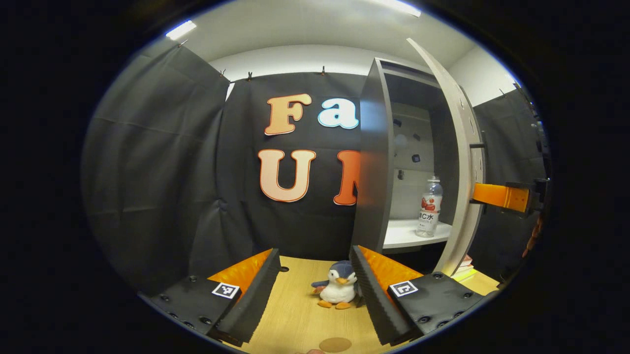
Query: please estimate depth for the penguin plush toy near (337, 290)
In m, please.
Result: 0.384m.
Query: Please identify which of the spot at pixel (303, 96) and the white shelf near (401, 233) is nearest the camera.
Result: The white shelf near (401, 233).
Query: The spot at pixel (259, 121) or the spot at pixel (374, 113): which one is nearer the camera?
Result: The spot at pixel (374, 113).
Query: I'm checking: the cabinet near (371, 162) further than 0.26m from the camera? Yes or no?
Result: Yes.
Query: How far is the spot at pixel (250, 67) from where the picture was taken? In m, please.
Result: 0.881m.
